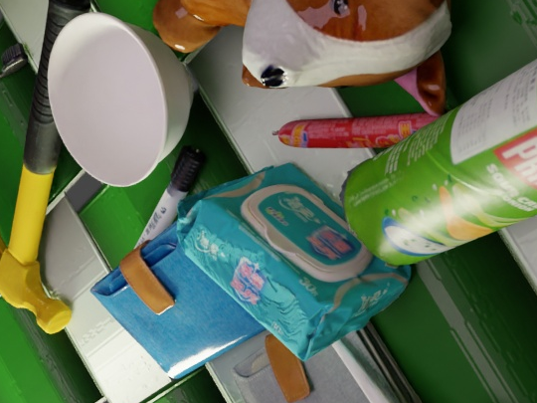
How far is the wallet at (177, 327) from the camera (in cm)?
68.7
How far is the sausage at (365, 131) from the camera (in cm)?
56.1
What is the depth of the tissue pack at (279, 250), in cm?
57.9
